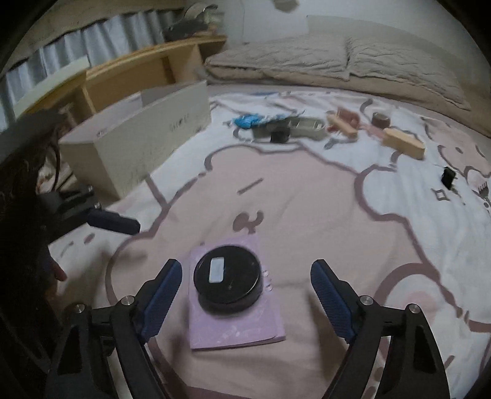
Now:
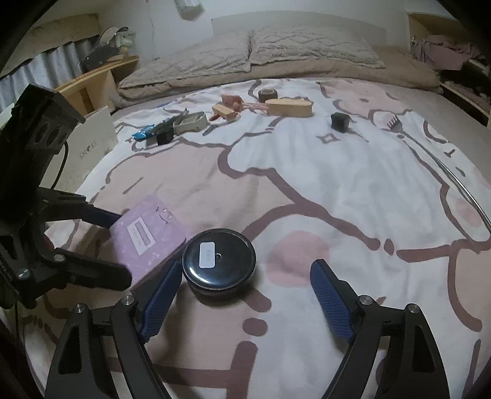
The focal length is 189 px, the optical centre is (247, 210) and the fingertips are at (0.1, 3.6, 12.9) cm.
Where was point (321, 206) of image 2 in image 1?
[437, 270]
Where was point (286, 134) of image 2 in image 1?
[408, 178]
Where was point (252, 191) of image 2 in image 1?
[396, 241]
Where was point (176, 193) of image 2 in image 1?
[316, 218]
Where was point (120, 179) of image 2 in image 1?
[228, 171]
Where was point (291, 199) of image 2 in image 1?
[420, 257]
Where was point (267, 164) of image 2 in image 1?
[402, 212]
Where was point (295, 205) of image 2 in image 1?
[422, 265]
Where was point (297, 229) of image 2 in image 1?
[421, 289]
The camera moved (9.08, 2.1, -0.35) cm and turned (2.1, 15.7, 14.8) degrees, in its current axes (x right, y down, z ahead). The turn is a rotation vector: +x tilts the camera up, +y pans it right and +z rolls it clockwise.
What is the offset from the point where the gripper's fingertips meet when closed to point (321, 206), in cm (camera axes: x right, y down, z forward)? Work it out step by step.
In image 1: (437, 270)
Lens distortion: too large to triangulate
Estimated depth ~ 14.7 cm
Right of the camera ~ 6.0 cm
Down from the camera ~ -0.4 cm
Offset = (right, down, depth) - fingertips = (6.0, -0.4, 14.7) - (0.1, 3.6, 12.9) = (5.9, -4.0, 1.8) cm
Would closing now pinch that exact spot? no
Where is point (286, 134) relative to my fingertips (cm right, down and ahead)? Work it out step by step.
In image 1: (408, 178)
Lens distortion: too large to triangulate
Estimated depth ~ 24.1 cm
Right of the camera ~ 5.3 cm
Down from the camera ~ -10.4 cm
Offset = (right, down, depth) - fingertips = (5.3, -10.4, 24.1) - (0.1, 3.6, 12.9) = (5.2, -14.0, 11.2) cm
Would closing now pinch that exact spot? no
